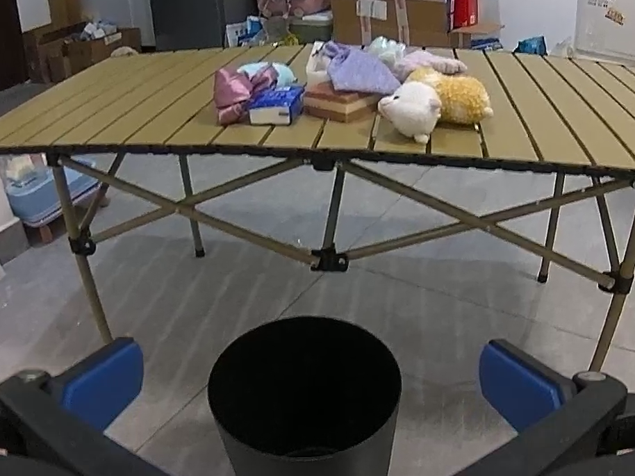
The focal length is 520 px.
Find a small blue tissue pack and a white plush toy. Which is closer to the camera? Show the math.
Small blue tissue pack: pixel (282, 103), depth: about 59.5 cm
White plush toy: pixel (413, 110), depth: about 52.2 cm
Comparison: 52.2 < 59.5
Answer: white plush toy
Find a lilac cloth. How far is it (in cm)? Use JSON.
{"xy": [359, 72], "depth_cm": 60.7}
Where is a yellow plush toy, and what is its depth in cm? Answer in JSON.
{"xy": [463, 97], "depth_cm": 55.1}
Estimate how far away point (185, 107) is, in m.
0.699
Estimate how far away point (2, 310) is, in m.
1.085
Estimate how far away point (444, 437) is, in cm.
77.1
